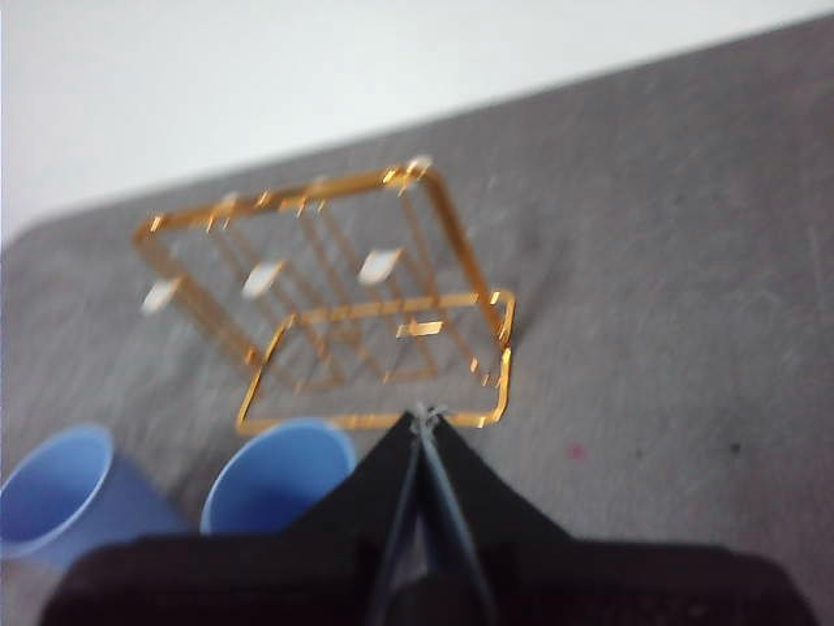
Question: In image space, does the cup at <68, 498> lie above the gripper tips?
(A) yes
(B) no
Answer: B

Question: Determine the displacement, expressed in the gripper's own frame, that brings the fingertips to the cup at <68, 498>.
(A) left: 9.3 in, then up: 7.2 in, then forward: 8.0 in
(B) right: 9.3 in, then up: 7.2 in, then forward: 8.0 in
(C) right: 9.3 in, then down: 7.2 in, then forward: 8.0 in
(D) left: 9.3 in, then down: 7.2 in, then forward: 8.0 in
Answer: D

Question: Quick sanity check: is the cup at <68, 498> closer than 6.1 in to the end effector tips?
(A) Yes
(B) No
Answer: B

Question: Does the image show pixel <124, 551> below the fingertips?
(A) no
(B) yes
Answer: B

